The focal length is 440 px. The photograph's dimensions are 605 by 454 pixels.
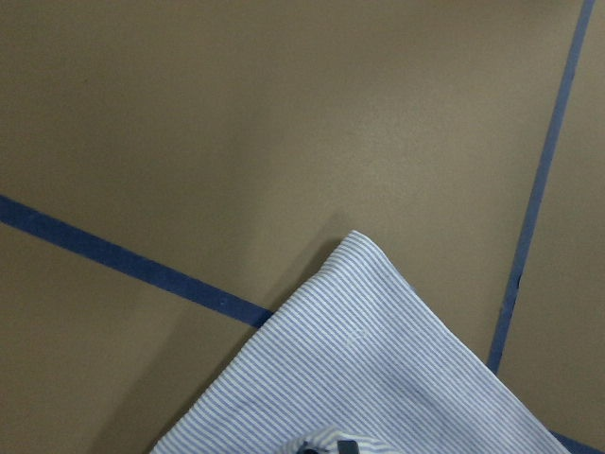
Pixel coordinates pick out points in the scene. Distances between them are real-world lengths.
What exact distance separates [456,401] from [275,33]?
0.22 m

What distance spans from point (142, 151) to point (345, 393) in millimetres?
149

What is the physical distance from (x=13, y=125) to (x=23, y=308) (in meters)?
0.08

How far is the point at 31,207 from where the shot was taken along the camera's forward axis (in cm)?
18.4

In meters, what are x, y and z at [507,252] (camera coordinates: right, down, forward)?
(0.126, 0.014, 0.272)

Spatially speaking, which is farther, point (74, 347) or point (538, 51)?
point (538, 51)

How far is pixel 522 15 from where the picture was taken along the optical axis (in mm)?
298

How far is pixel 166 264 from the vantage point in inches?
7.91

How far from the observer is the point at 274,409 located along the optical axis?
200 mm

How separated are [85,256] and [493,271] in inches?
8.80

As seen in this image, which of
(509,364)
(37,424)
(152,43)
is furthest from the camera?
(509,364)

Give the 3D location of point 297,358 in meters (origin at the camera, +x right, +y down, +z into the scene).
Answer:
(-0.003, 0.060, 0.205)

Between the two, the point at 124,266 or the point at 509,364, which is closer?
the point at 124,266

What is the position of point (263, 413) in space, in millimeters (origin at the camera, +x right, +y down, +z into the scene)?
(-18, 83, 198)

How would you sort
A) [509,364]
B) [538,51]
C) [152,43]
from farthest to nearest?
[538,51] > [509,364] > [152,43]

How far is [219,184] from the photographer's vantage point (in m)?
0.21

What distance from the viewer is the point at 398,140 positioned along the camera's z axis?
0.826 ft

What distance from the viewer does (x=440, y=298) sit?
25.1 cm

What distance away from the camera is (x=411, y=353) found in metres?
0.22

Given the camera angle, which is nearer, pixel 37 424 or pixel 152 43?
pixel 37 424

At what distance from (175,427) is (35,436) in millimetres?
55

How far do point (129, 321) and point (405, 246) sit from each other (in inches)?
5.78

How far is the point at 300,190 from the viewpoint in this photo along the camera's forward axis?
0.747 ft
